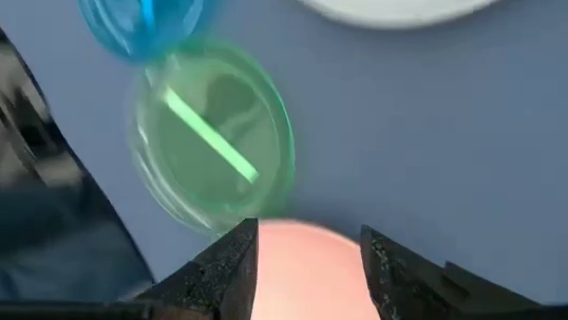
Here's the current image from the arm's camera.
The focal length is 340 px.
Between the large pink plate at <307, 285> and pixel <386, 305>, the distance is 21 cm.
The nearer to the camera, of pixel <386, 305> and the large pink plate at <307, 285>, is pixel <386, 305>.
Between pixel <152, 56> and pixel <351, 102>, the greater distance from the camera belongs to pixel <152, 56>.
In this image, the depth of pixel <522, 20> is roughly 19 cm.
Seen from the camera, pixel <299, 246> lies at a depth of 28 cm.
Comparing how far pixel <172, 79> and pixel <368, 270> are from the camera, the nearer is pixel <368, 270>.
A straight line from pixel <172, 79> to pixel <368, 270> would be 25 cm long.
